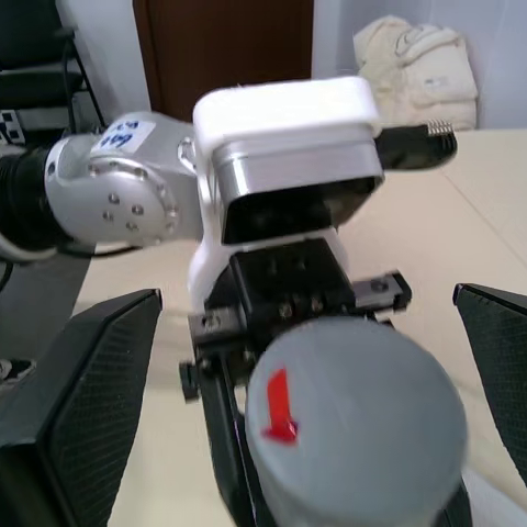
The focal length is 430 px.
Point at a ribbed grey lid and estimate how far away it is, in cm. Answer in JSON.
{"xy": [374, 458], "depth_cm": 7.8}
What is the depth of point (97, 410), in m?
0.069
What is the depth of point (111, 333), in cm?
7.4
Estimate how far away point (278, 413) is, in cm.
8.1
